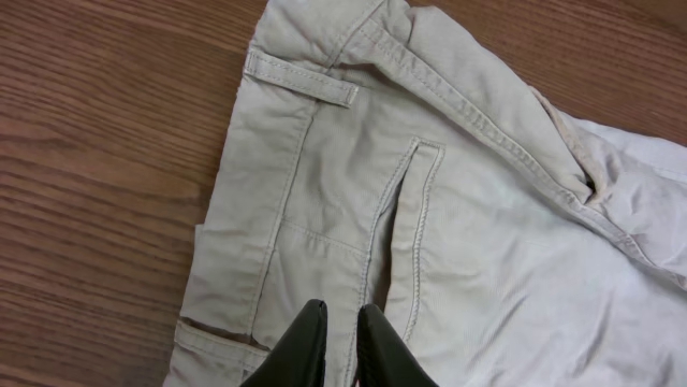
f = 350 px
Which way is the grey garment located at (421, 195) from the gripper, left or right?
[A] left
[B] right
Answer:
B
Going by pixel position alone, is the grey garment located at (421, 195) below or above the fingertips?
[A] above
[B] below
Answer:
A
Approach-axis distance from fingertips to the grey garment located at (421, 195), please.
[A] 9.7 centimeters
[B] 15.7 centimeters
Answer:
A
